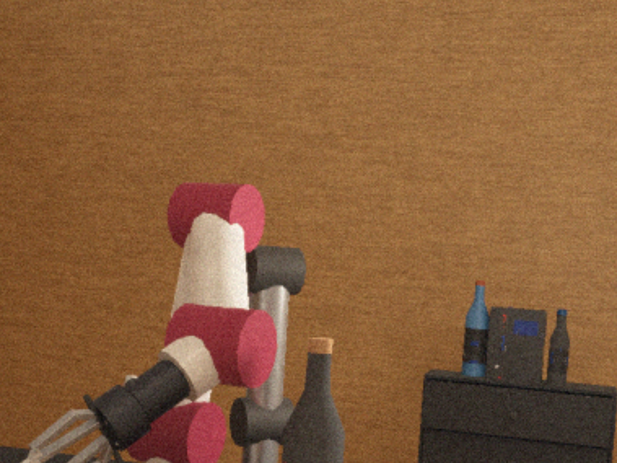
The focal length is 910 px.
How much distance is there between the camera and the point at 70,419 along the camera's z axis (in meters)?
0.997

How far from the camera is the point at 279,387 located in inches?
54.32

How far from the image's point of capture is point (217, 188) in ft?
4.231

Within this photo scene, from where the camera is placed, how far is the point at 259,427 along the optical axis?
135.2cm

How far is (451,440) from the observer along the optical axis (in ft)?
8.959
